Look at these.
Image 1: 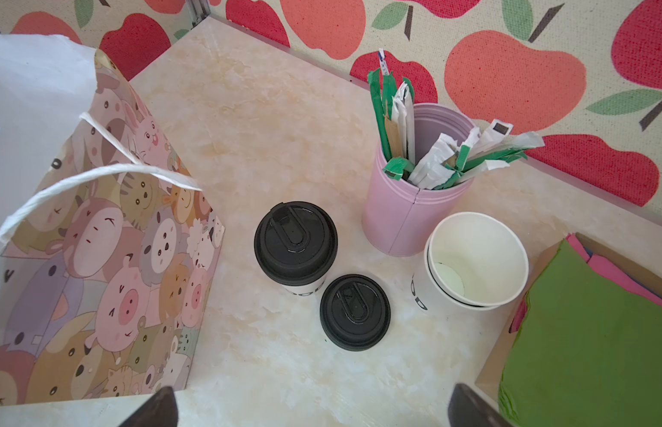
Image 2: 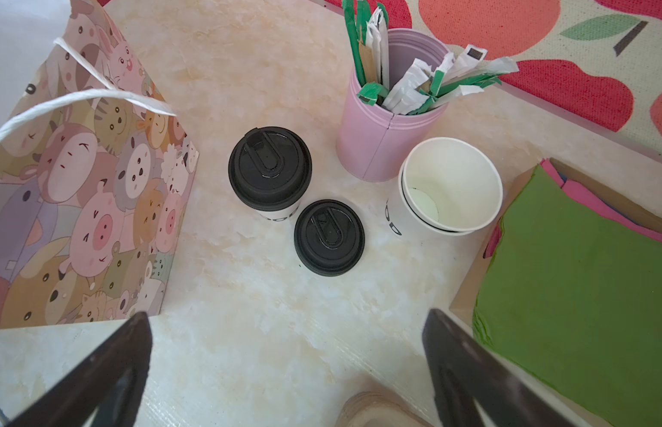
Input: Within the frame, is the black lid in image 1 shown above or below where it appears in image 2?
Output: below
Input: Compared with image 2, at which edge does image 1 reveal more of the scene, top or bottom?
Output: top
